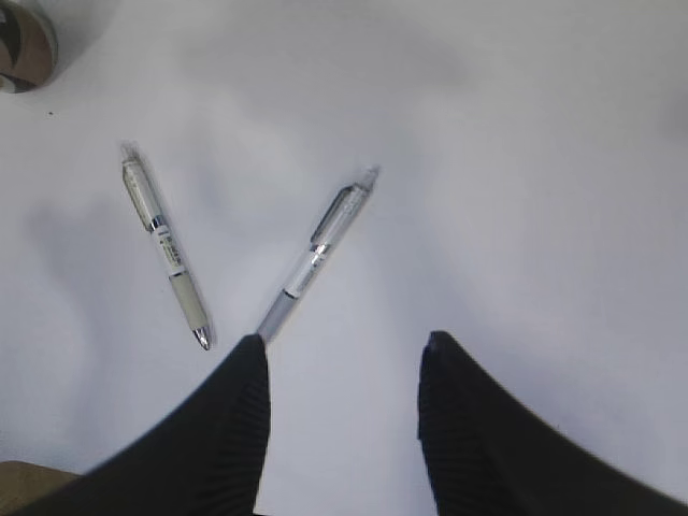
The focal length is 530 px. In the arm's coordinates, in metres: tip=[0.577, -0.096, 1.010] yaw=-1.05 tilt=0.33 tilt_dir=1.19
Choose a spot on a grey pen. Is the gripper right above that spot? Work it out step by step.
Grey pen: pixel (137, 182)
Where the gripper would land: (405, 218)
Offset right in the image ≈ -0.178 m
Offset up in the image ≈ 0.021 m
Image right, in the arm's axes = (cos(yaw), sin(yaw)) = (cos(-1.05), sin(-1.05)) = (0.498, -0.867)
Image up, in the arm's axes = (-sin(yaw), cos(yaw)) = (0.867, 0.498)
Move = offset right × image right + offset up × image up = -0.178 × (0.498, -0.867) + 0.021 × (0.867, 0.498) = (-0.070, 0.165) m
New position = tip + move = (0.577, -0.096) + (-0.070, 0.165) = (0.507, 0.069) m
Distance to move = √((-0.070)² + 0.165²) = 0.179 m
Lined up (within 0.02 m)? 0.179 ≥ 0.02, so no
